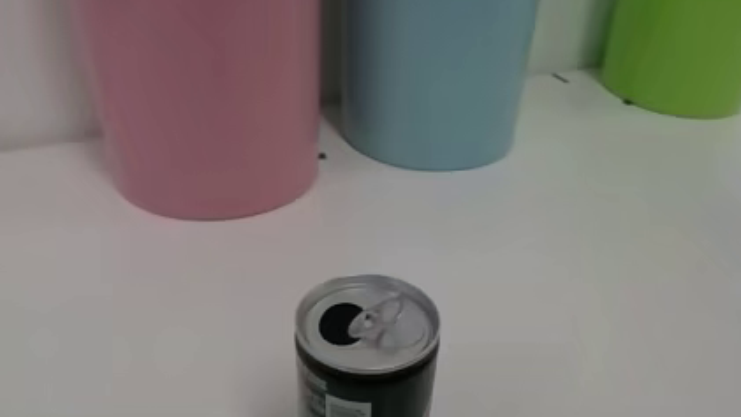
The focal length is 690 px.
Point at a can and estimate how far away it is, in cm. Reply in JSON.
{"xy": [365, 363], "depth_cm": 23.3}
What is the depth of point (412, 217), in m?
0.497
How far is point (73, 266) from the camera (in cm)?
42.7
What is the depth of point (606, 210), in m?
0.521
